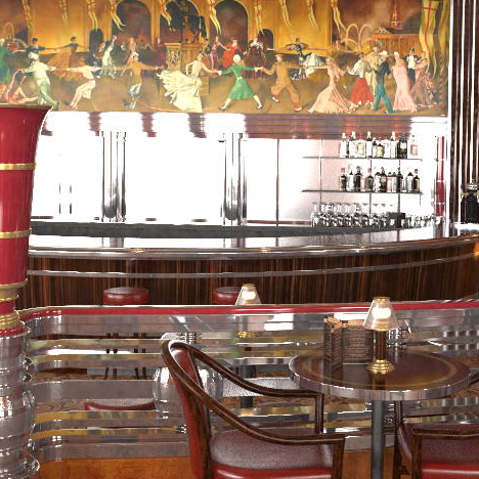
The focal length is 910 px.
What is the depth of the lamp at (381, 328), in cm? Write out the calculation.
Edge pixels: (380, 296), (380, 373)
Physical span ≈ 27.0 cm
Span in pixels = 373 - 296 = 77 px
Distance from the camera = focal length · physical span / span in pixels = 910 · 27.0 / 77 = 319.1 cm
